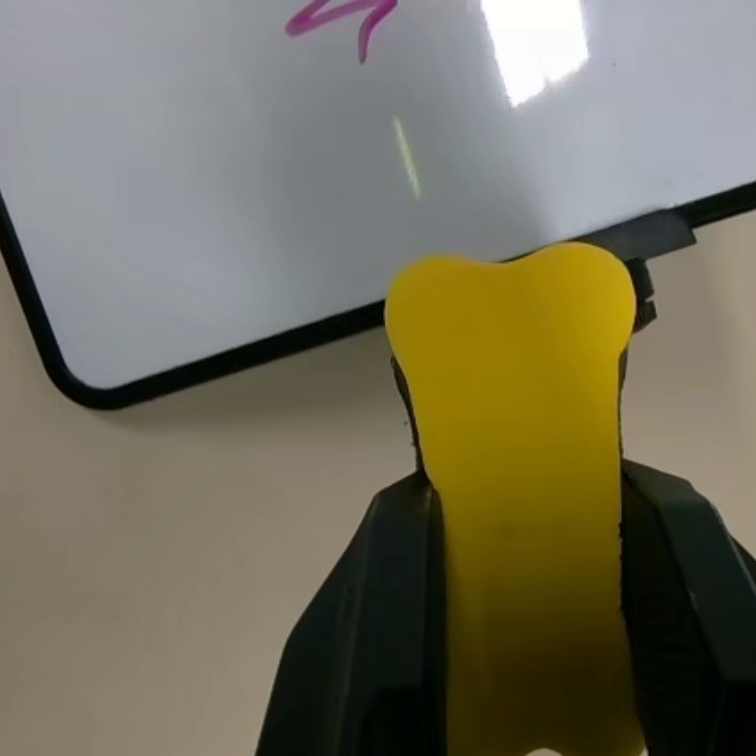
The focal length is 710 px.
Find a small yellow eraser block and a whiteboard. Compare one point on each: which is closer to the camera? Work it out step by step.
Small yellow eraser block: pixel (507, 348), depth ≈ 8.7 cm
Whiteboard: pixel (212, 178), depth ≈ 15.1 cm
Depths: 8.7 < 15.1
Answer: small yellow eraser block
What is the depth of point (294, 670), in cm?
6.4
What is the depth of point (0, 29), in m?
0.147
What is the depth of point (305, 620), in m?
0.068
